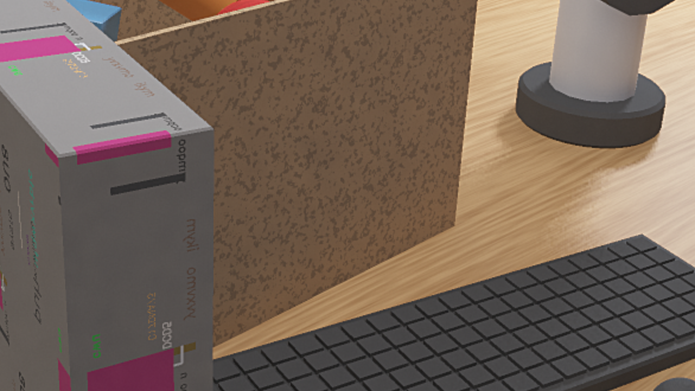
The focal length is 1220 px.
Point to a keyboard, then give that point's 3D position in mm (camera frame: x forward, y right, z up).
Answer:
[476,357], at (757, 80, -101)

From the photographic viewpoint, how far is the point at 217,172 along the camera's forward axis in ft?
2.386

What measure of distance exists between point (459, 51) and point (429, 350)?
22.5 centimetres

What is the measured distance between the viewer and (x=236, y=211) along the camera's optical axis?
2.467ft

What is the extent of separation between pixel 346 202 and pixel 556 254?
0.182m

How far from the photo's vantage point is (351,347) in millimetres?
759

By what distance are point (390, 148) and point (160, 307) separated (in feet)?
1.443

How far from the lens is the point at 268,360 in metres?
0.747

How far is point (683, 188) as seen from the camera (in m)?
1.022

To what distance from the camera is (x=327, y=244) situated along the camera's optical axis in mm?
832

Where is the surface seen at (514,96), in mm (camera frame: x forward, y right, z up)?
(1186, 163, 97)

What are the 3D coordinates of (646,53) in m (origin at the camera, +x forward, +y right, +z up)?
(1.317, 0.328, 0.155)

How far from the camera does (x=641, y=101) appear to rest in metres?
1.100

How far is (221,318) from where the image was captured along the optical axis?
2.550 ft
